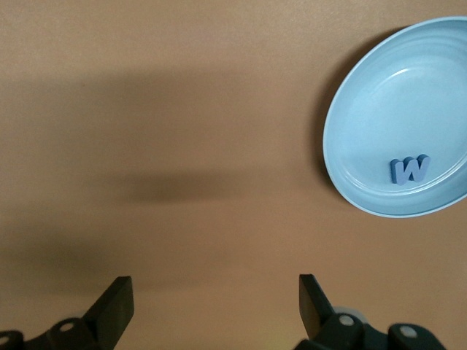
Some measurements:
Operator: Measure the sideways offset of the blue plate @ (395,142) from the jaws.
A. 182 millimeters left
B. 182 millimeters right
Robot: B.
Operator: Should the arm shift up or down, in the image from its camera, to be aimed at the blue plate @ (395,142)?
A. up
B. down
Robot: A.
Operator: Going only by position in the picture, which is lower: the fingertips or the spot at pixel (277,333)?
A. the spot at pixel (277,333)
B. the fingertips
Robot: A.
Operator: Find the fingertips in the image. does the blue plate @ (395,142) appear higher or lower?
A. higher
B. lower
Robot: A.
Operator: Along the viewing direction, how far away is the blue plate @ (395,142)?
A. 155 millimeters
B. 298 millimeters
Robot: B.
